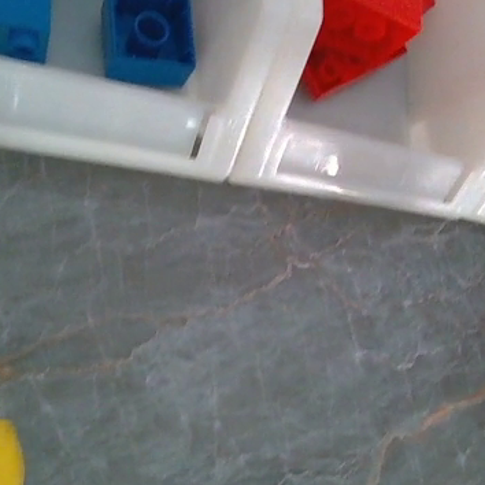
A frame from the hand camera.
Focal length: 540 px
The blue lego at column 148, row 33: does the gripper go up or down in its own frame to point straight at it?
It's up.
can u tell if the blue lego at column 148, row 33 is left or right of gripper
Left.
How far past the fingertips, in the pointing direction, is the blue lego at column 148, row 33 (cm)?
15.9 cm from the fingertips.
